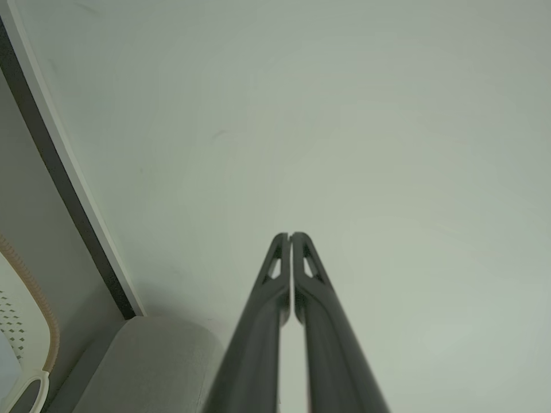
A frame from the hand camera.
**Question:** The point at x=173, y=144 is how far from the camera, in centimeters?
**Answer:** 56.6

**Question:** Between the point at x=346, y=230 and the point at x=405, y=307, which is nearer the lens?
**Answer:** point at x=346, y=230

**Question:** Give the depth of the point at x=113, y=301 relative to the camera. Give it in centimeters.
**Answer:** 79.6

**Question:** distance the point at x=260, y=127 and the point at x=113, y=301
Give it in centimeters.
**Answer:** 66.0

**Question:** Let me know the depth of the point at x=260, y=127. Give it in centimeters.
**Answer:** 54.1

